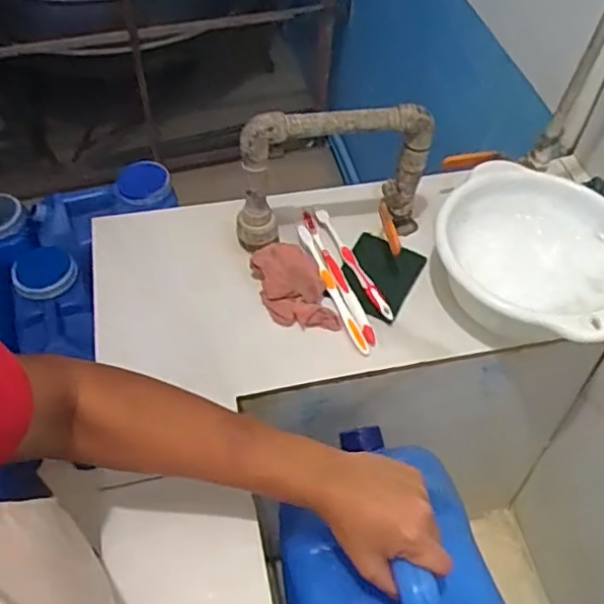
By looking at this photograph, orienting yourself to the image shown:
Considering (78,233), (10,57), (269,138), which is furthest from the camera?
(10,57)

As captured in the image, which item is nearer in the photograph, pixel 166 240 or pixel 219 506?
pixel 219 506

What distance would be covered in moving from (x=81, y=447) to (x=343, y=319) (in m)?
0.313

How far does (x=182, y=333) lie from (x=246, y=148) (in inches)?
9.50

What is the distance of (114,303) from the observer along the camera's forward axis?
0.757 meters

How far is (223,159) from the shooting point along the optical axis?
2054mm

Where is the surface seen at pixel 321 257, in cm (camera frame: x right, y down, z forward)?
(2.2, -4.9, 70.4)

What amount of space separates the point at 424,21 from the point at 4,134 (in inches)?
54.93

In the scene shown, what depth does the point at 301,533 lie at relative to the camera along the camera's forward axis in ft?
1.812

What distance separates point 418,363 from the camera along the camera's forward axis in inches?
25.47

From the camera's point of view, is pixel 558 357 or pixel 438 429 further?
pixel 438 429

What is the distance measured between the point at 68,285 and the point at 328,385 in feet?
2.755

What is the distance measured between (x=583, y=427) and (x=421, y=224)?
0.326m

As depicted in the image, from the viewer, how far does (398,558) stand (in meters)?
0.458

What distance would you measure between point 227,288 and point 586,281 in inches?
15.24

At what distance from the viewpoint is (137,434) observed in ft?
1.452

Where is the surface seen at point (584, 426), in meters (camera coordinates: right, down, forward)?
(0.352, 0.155, 0.792)

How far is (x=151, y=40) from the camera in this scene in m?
1.764

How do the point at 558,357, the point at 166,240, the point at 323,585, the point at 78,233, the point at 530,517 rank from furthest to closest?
the point at 78,233 > the point at 530,517 > the point at 166,240 > the point at 558,357 > the point at 323,585

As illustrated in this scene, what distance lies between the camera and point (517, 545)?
0.946 meters

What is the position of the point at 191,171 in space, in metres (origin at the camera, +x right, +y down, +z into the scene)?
(-0.362, -0.425, 2.072)

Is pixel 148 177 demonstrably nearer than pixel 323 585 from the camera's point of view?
No

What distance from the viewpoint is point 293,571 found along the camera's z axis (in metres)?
0.538
